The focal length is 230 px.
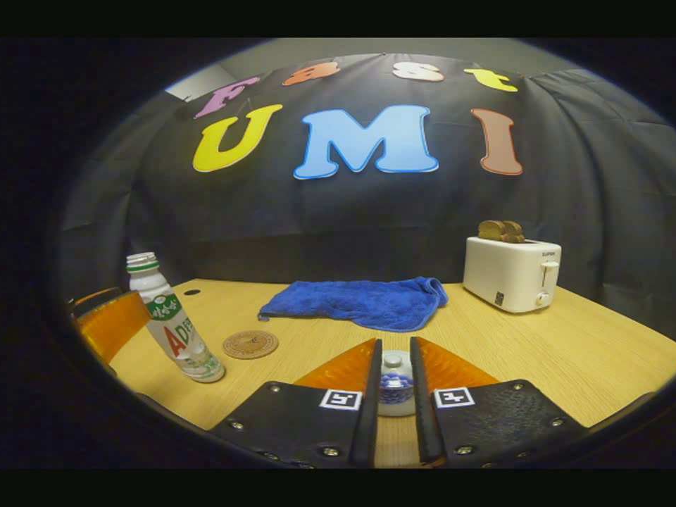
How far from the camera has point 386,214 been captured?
1.848ft

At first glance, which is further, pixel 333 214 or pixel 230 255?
pixel 230 255

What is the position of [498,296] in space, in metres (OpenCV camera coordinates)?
(0.287, 0.083, 0.339)

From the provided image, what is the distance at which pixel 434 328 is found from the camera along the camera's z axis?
0.319 m

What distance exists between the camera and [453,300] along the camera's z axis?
0.437 meters

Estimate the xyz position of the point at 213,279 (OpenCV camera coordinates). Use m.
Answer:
(-0.476, 0.097, 0.778)

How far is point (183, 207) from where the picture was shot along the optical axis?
0.734 metres

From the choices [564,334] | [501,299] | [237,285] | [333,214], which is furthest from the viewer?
[237,285]

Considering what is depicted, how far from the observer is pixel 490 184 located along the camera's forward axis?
47.6 centimetres

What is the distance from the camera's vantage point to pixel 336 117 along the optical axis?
1.745 ft

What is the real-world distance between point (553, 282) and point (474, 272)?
197 mm

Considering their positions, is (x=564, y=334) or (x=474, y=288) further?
(x=474, y=288)

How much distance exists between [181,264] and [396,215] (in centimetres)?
79.7

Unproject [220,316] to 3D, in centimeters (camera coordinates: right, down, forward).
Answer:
(-24.6, 13.6, 41.6)

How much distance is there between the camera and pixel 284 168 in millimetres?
601

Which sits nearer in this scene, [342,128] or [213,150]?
[342,128]

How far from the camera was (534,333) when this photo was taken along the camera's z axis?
23.4cm

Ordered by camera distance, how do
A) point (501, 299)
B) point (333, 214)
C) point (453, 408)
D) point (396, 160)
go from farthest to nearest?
point (333, 214), point (396, 160), point (501, 299), point (453, 408)

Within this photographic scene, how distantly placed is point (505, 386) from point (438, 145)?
23.35 inches

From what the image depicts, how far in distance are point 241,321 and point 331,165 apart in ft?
1.514

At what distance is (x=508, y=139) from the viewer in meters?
0.428

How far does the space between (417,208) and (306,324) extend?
399mm

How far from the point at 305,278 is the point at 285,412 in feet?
2.037
